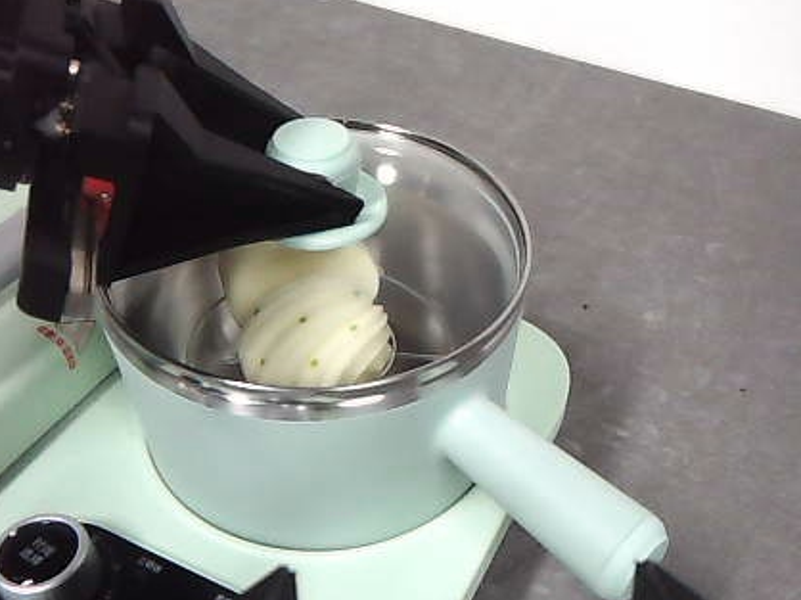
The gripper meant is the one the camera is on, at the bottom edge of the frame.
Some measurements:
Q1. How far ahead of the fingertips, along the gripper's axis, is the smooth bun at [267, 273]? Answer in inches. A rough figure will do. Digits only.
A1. 9

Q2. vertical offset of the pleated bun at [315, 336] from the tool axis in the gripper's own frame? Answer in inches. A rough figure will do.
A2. down: 1

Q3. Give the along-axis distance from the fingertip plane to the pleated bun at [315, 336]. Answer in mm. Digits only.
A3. 195

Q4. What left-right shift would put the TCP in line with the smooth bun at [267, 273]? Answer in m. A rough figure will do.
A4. left: 0.08

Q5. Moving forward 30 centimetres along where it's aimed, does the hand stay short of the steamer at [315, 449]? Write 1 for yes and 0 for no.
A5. 0

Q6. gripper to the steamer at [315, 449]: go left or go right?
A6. left

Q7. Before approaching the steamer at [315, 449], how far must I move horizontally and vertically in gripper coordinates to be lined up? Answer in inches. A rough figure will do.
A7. left: 2, down: 2

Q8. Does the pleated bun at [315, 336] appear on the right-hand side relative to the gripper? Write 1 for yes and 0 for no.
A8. 0

